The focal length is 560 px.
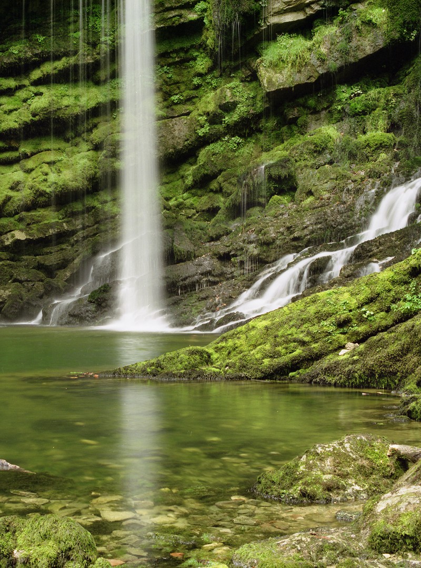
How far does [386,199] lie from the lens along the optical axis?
17.0 metres

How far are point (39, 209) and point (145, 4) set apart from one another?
36.8ft

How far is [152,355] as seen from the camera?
33.7 ft

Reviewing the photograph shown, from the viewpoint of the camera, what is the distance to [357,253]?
568 inches

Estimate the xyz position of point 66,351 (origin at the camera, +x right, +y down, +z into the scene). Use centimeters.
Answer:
(-282, 131, 1104)

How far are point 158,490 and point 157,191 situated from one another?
23.9m

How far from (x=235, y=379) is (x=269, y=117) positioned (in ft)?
66.9

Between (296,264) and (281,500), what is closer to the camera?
(281,500)

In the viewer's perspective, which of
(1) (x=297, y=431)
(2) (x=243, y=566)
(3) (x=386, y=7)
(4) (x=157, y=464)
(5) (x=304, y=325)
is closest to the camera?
(2) (x=243, y=566)

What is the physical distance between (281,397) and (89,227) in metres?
21.5

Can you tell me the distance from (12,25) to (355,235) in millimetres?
22355

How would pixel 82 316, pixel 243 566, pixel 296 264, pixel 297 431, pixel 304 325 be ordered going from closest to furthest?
pixel 243 566
pixel 297 431
pixel 304 325
pixel 296 264
pixel 82 316

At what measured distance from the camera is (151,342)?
41.2ft

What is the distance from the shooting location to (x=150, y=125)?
88.0 feet

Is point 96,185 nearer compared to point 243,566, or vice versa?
point 243,566

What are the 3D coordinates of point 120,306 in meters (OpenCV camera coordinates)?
(-3.08, 0.78, 19.23)

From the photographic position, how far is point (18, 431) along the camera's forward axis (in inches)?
178

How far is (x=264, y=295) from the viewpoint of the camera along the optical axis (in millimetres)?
15719

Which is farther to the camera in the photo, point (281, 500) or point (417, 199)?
point (417, 199)

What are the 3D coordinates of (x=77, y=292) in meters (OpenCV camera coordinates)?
(-5.37, 0.33, 22.70)

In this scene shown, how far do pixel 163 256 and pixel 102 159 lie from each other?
7921 millimetres

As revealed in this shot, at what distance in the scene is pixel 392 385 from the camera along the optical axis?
5.83 meters

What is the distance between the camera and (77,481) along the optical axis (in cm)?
332
